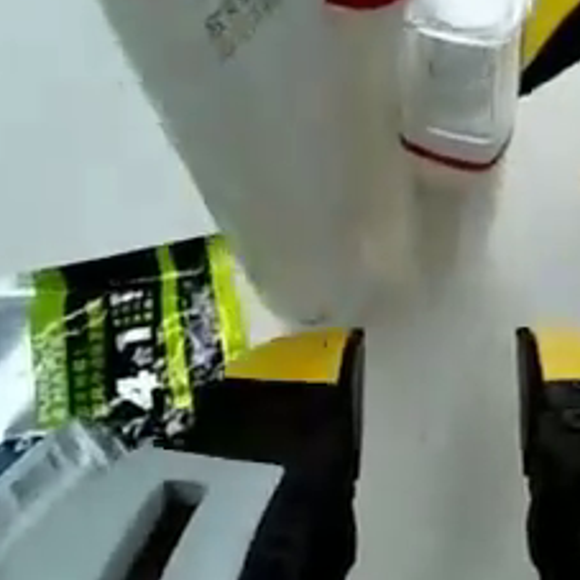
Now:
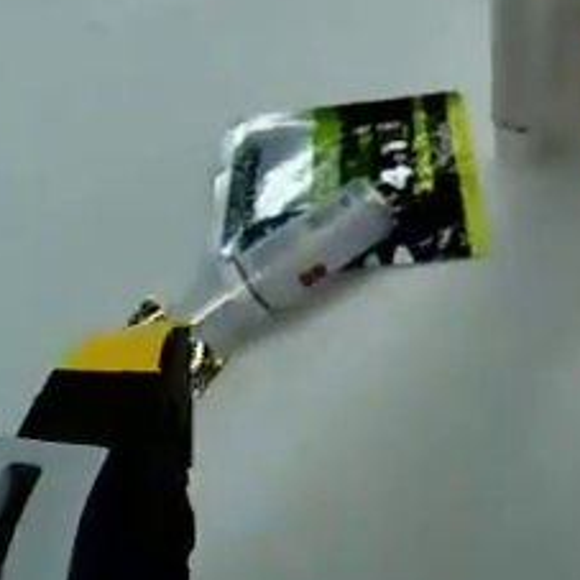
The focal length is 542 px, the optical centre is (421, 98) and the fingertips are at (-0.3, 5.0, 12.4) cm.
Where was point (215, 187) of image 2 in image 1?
out of view
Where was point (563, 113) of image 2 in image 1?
[379, 272]
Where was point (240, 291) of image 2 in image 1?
out of view
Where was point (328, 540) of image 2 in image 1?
out of view
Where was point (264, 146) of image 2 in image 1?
out of view
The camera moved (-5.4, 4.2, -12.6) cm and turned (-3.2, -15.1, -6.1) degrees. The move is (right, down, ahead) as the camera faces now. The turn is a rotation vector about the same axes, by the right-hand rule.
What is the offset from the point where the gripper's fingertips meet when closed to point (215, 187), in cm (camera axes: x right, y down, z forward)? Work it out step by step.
Match in image 1: out of view, so can't triangulate
Depth by eye ≈ 32.1 cm
Right of the camera ≈ -13.0 cm
Down from the camera ≈ 5.6 cm
Offset = (right, down, depth) − fingertips = (-13.0, 5.6, 32.1) − (-0.3, 5.0, 12.4) = (-12.7, 0.6, 19.7) cm
If I closed now, would that point be between the fingertips? no
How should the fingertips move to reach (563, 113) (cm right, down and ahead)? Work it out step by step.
Match in image 1: (379, 272)
Lens distortion: small
With the camera's turn undone = (379, 272) rotated by (3.2, 15.1, 6.1) degrees = (506, 243)
Parallax in y = 243 − 113 = 130 px
Pixels from centre = 243 − 98 = 145 px
Depth = (focal length × move down − pixels from centre × move ahead) ÷ parallax = (542 × 4.2 − 145 × (-12.6)) ÷ 130 = (2276.4 − (-1827)) ÷ 130 = 4103.4 ÷ 130 = 31.6 cm
Right of the camera ≈ 8.5 cm
Down from the camera ≈ 0.9 cm
Offset = (right, down, depth) − fingertips = (8.5, 0.9, 31.6) − (-0.3, 5.0, 12.4) = (8.8, -4.1, 19.2) cm
If I closed now, would that point be between the fingertips? no
